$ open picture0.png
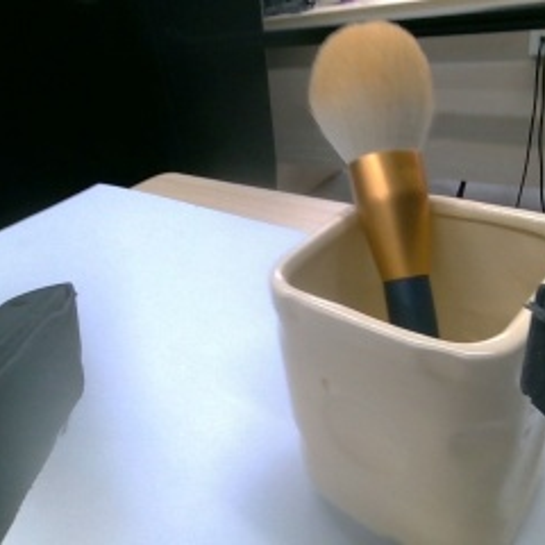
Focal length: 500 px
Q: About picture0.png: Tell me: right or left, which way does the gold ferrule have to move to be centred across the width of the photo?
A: left
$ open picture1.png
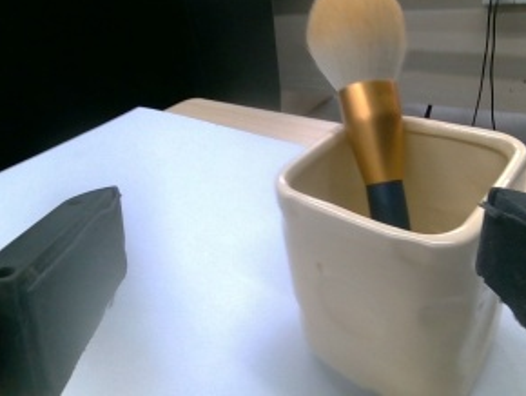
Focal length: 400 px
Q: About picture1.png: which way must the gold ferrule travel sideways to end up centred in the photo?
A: left
